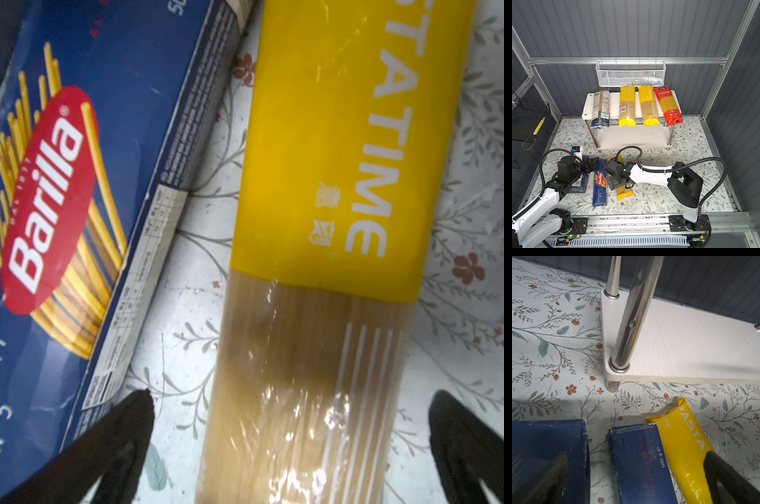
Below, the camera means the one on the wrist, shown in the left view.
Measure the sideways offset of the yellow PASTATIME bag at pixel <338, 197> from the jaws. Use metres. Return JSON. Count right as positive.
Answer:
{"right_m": 0.019}
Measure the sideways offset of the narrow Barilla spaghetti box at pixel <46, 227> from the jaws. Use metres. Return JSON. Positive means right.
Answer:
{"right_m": -0.090}
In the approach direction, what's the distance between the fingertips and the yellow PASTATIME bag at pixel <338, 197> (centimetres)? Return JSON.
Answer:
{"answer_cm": 3.9}
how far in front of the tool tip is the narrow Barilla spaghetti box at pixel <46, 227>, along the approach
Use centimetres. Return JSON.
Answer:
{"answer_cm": 3.6}
